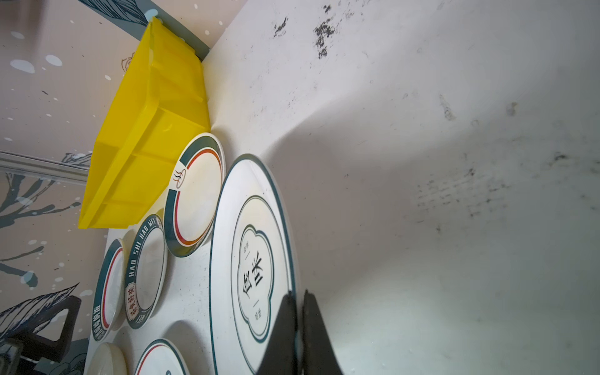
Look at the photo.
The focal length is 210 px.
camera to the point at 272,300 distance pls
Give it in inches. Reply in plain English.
That's 5.5 in.

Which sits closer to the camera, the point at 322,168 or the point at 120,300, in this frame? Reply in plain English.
It's the point at 322,168.

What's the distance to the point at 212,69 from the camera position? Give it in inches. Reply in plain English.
The camera is 16.4 in from the point at 212,69.

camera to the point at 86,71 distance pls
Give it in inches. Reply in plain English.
The camera is 18.0 in from the point at 86,71.

